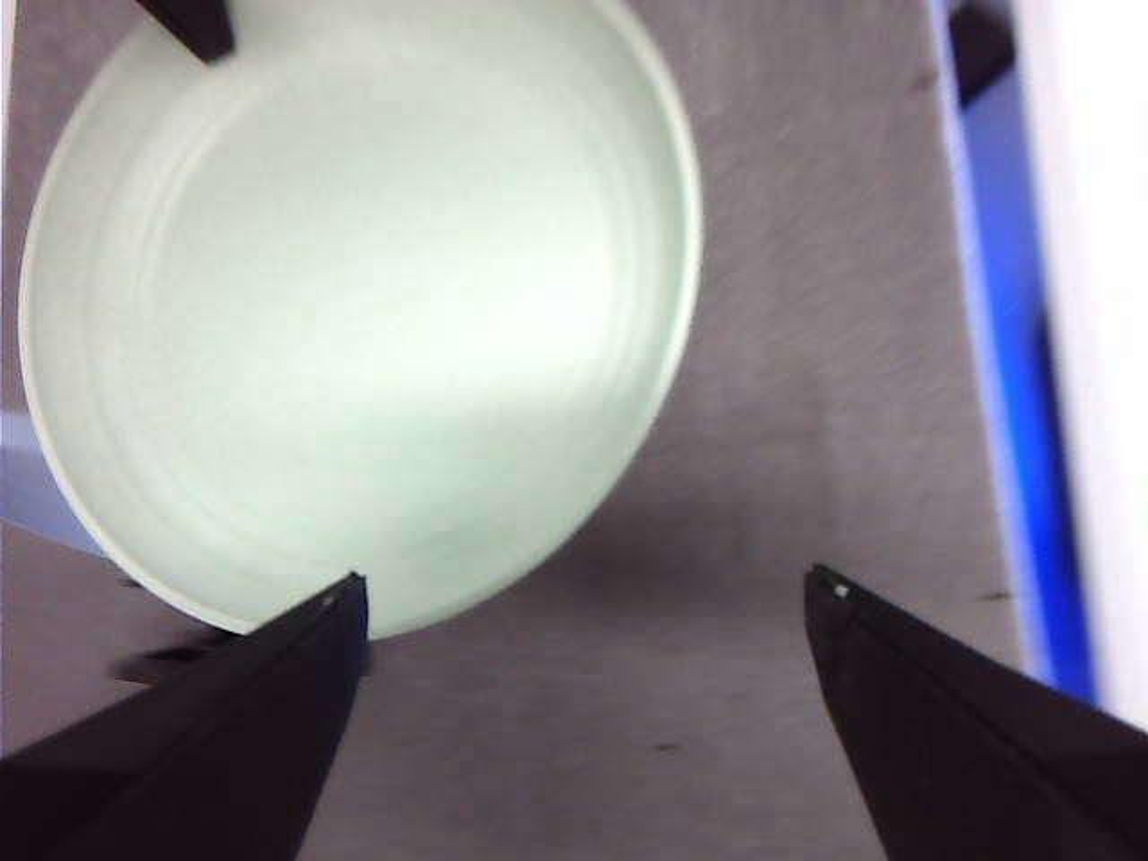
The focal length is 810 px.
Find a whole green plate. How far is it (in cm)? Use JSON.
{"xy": [361, 269], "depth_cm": 25.5}
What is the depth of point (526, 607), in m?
0.418
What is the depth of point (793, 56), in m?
0.378
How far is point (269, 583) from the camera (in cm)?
24.2
